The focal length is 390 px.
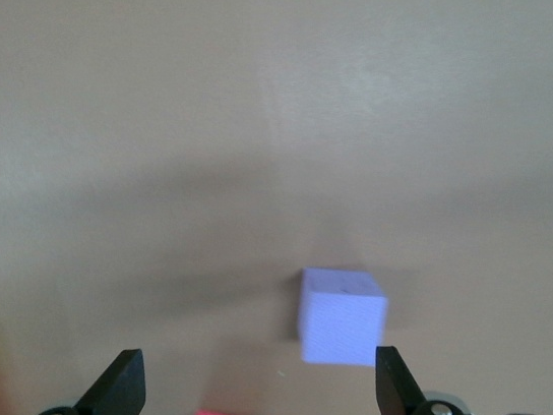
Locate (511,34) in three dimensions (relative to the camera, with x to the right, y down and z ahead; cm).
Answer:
(19.7, -14.5, 32.2)

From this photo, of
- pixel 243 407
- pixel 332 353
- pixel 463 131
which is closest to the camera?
pixel 332 353

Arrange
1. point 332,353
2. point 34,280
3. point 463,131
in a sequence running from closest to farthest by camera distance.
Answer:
point 332,353
point 463,131
point 34,280

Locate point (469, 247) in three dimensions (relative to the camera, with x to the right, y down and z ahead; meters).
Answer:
(0.178, 0.037, 0.357)

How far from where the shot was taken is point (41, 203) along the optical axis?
0.350 meters

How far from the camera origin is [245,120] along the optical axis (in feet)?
1.104

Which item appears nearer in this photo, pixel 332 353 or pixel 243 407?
pixel 332 353

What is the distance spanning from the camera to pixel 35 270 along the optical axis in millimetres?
362

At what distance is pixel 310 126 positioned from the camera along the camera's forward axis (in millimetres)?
337

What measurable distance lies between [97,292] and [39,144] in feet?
0.459

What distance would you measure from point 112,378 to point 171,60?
0.271m

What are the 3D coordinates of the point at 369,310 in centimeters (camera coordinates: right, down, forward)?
(7.3, 8.1, 30.7)

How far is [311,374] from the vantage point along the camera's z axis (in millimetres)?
381

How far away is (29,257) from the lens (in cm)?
36.0

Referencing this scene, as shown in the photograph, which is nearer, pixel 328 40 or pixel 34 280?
pixel 328 40

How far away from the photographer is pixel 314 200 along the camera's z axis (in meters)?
0.349

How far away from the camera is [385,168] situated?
0.344m

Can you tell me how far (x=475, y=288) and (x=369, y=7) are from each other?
0.879 feet

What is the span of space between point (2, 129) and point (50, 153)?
1.70 inches

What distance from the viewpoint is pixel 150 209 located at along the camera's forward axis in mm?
351

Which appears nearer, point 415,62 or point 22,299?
point 415,62

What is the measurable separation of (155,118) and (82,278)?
162 millimetres

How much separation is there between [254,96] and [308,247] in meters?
0.141
